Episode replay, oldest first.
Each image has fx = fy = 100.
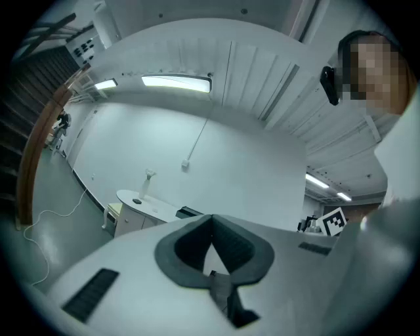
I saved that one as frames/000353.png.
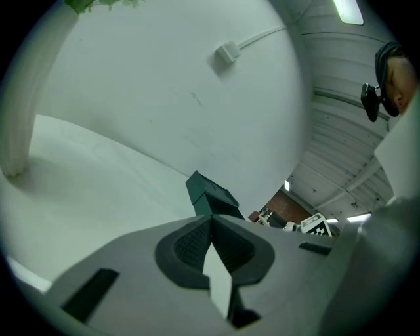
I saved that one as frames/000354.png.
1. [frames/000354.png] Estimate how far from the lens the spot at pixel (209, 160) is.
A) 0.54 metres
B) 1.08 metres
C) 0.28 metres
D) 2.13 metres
A
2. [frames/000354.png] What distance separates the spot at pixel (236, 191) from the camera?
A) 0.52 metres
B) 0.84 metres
B
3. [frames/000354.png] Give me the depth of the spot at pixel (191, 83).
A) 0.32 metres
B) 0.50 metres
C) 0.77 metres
A
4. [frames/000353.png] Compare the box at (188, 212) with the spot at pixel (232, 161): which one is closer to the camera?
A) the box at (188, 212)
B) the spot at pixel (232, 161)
A
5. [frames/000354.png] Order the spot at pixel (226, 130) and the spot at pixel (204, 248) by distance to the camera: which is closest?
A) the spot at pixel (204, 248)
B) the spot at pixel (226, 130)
A
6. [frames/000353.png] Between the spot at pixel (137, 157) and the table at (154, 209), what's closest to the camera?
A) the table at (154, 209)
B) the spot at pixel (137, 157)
A
